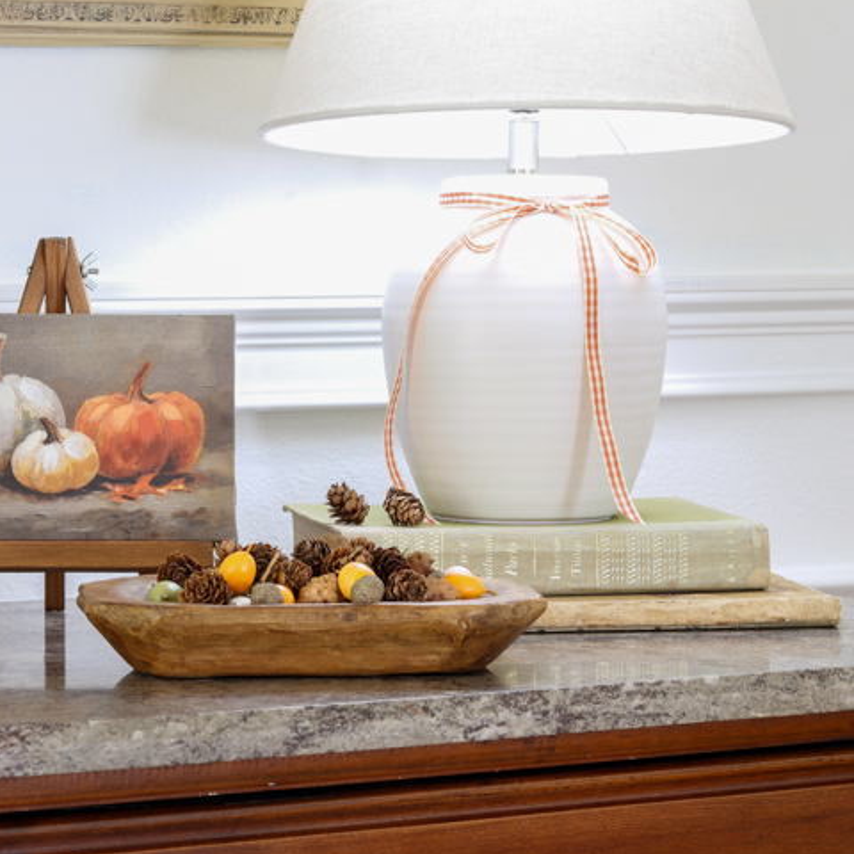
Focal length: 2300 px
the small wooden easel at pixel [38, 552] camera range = 1.57 metres.
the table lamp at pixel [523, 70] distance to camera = 1.50 metres.
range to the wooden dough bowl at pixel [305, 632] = 1.41 metres.
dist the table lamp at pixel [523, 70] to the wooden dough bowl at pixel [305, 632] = 0.39 metres.
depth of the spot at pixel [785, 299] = 1.98 metres.
